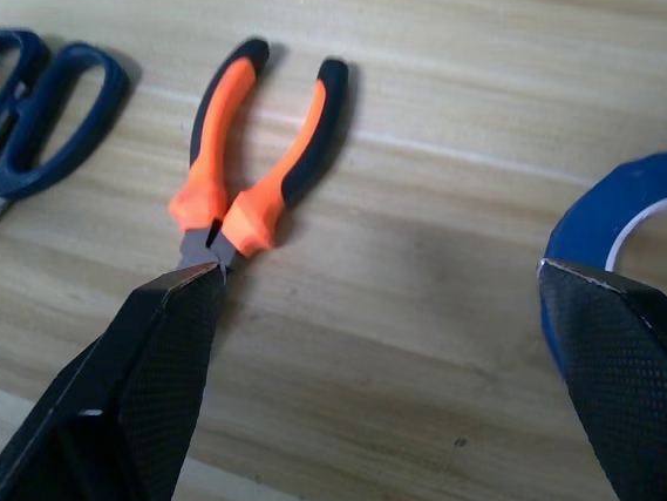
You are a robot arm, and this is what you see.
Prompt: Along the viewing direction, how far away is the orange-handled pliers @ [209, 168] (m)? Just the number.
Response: 0.174

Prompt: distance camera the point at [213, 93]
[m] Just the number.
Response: 0.184

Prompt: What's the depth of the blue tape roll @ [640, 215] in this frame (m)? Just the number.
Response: 0.164

